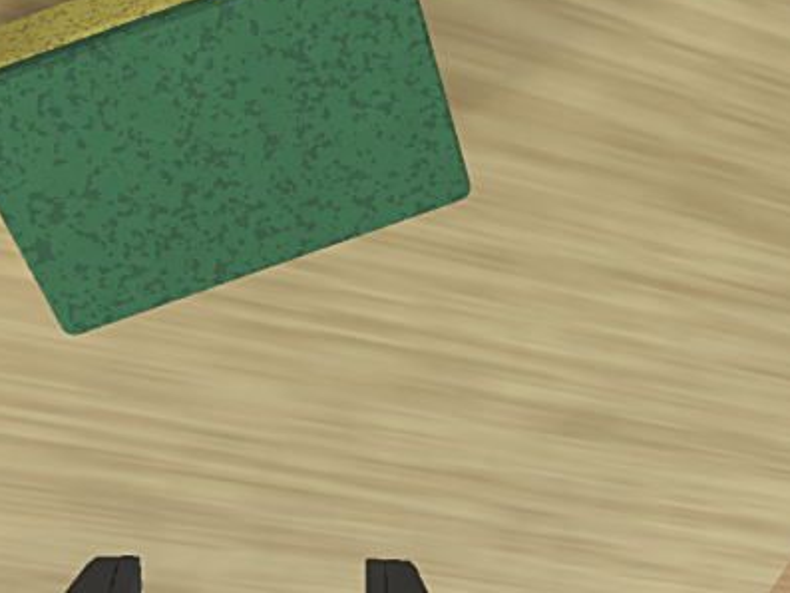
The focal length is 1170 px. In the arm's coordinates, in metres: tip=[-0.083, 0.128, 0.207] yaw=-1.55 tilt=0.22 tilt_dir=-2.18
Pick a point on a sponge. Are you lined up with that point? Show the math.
Sponge: at (211, 116)
Where the gripper would land: (193, 139)
Error right in the picture ≈ 0.004 m
Error up in the picture ≈ 0.005 m
Picture right, in the arm's axes = (cos(yaw), sin(yaw)) = (cos(-1.55), sin(-1.55)) = (0.021, -1.000)
Picture up, in the arm's axes = (-sin(yaw), cos(yaw)) = (1.000, 0.021)
Move = error right · picture right + error up · picture up = 0.004 · (0.021, -1.000) + 0.005 · (1.000, 0.021) = (0.005, -0.004) m
New position = tip + move = (-0.083, 0.128) + (0.005, -0.004) = (-0.078, 0.124) m
Distance to move = √(0.005² + (-0.004)²) = 0.006 m
Lined up (within 0.02 m)? 0.006 < 0.02, so yes
